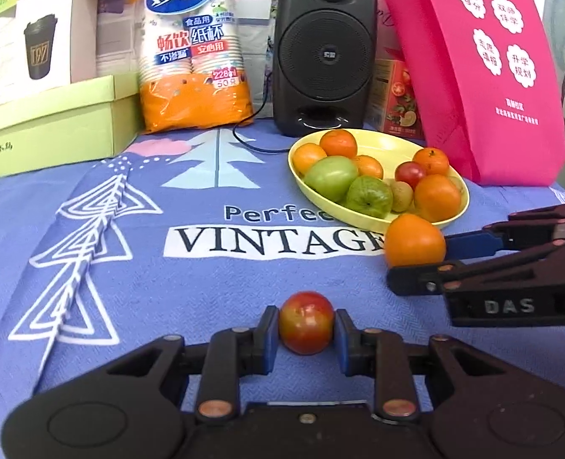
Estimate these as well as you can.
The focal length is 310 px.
Between the surface at (x=281, y=266) and the pink bag at pixel (x=483, y=68), what's closest to the camera?
Answer: The surface at (x=281, y=266)
Between the orange at pixel (x=414, y=240) and the small red-and-yellow apple at pixel (x=306, y=322), what's closest to the camera?
Answer: The small red-and-yellow apple
Between the black speaker at pixel (x=322, y=49) and the surface at (x=45, y=256), what's closest to the camera?
Answer: The surface at (x=45, y=256)
Between the surface at (x=79, y=251) and the surface at (x=257, y=48), what's closest to the camera?
Answer: The surface at (x=79, y=251)
